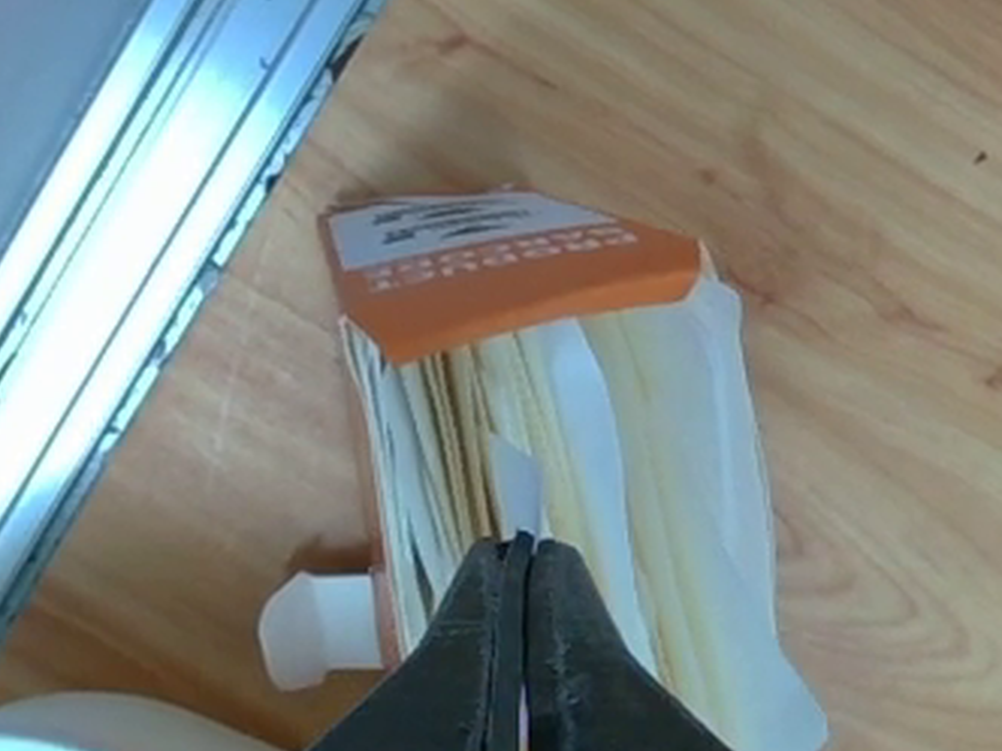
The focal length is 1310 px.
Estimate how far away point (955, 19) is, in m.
0.310
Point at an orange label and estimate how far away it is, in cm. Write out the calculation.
Location: (463, 269)
Opposite edges: (339, 294), (640, 225)
Span in the image = sqrt((640 - 339)^2 + (294 - 225)^2) = 309 px
Physical span: about 4.7 cm
Distance from the camera = focal length * physical span / span in the image = 1310 * 4.7 / 309 = 19.9 cm
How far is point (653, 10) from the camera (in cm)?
30.5
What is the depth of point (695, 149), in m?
0.312
